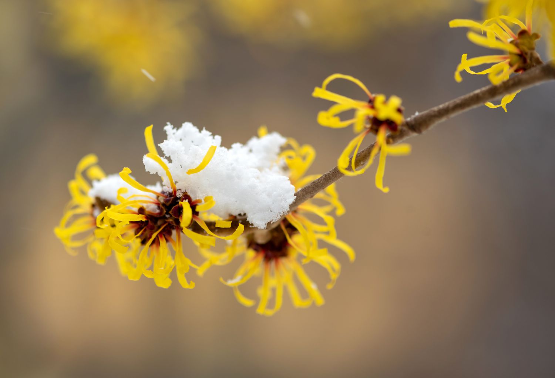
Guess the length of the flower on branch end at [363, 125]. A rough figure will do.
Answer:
2 centimetres
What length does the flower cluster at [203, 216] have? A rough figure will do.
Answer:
6 centimetres
